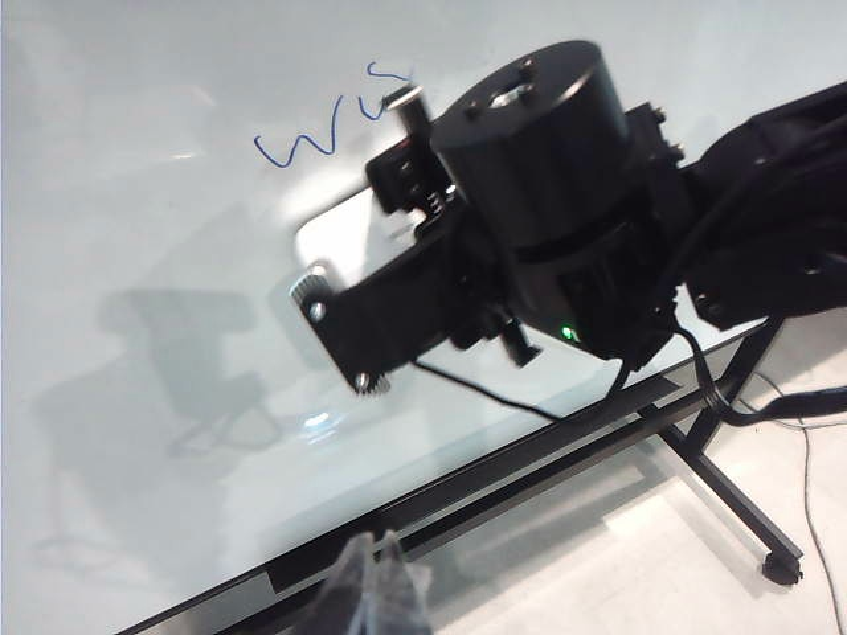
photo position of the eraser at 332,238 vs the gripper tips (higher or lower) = higher
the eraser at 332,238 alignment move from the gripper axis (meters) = left 0.062, down 0.068
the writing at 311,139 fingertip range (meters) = 0.301
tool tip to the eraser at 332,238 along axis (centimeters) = 31.1
